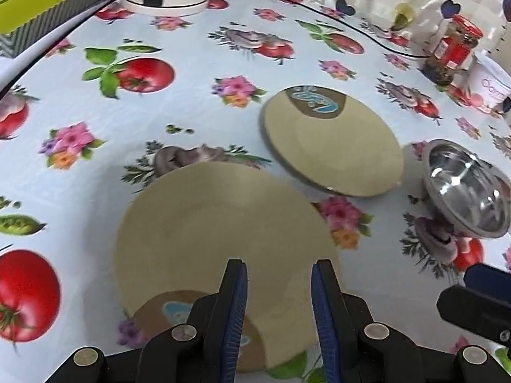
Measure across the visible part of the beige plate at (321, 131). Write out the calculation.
Actual size ≈ 15.1 cm
Edge pixels: (264, 106), (401, 175)
Apparent size = √((401 - 264)² + (175 - 106)²) = 153 px
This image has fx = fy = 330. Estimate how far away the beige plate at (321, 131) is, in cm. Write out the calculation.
Distance from the camera = focal length · actual size / apparent size = 330 · 15.1 / 153 = 32.6 cm
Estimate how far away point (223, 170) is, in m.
0.245
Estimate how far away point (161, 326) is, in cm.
16.7
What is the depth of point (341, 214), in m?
0.279
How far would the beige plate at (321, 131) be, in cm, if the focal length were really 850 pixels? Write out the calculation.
Distance from the camera = focal length · actual size / apparent size = 850 · 15.1 / 153 = 83.9 cm
